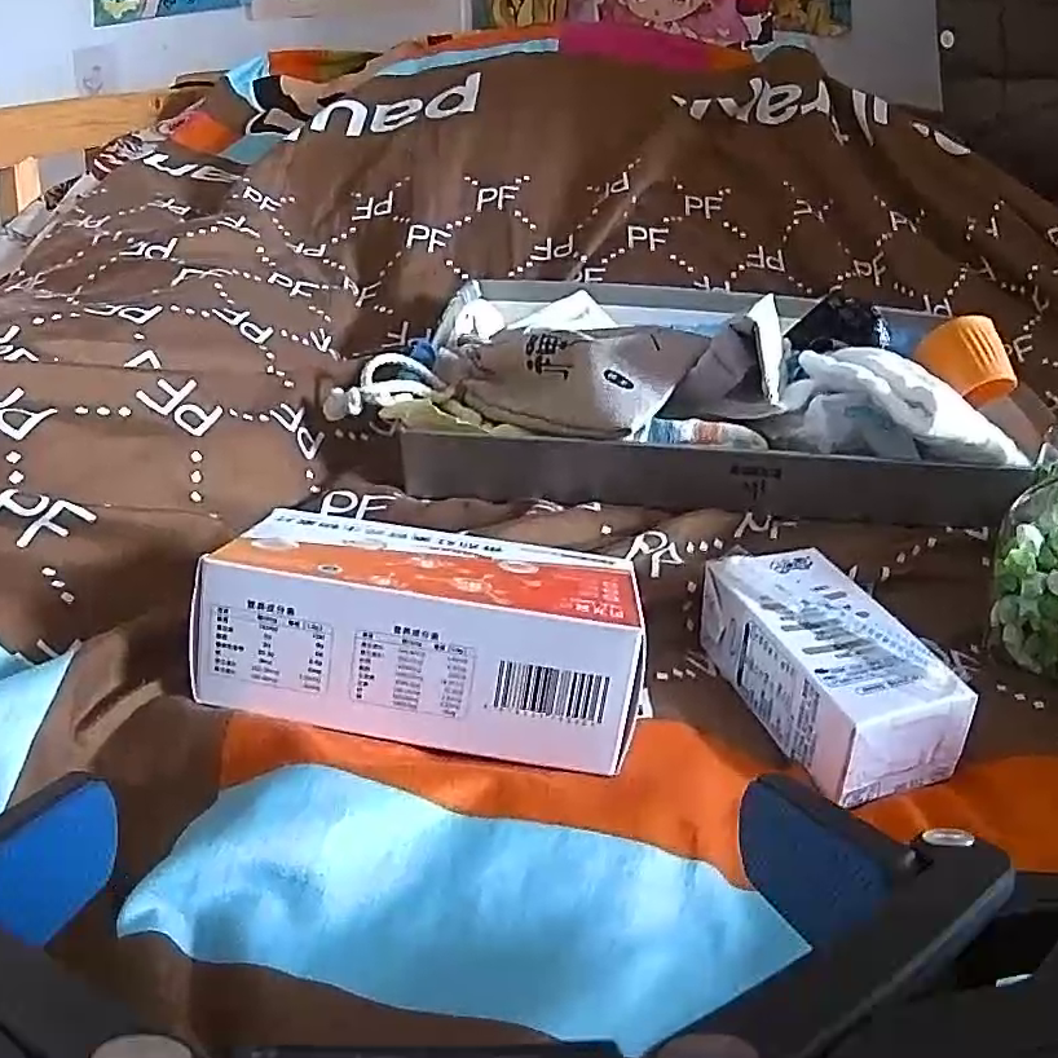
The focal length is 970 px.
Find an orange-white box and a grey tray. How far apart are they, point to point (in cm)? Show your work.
Orange-white box: at (418, 642), depth ≈ 26.5 cm
Grey tray: at (702, 476), depth ≈ 43.0 cm
Gap across the image ≈ 14.1 cm
Depth gap = 43.0 - 26.5 = 16.5 cm
Distance = √(gap across the image² + depth gap²) = √(14.1² + 16.5²) = 21.7 cm
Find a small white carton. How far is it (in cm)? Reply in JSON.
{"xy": [838, 674], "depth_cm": 29.2}
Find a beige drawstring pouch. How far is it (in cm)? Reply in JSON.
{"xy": [554, 383], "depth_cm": 45.9}
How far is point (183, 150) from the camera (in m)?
0.93
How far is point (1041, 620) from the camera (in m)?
0.33
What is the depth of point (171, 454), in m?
0.39
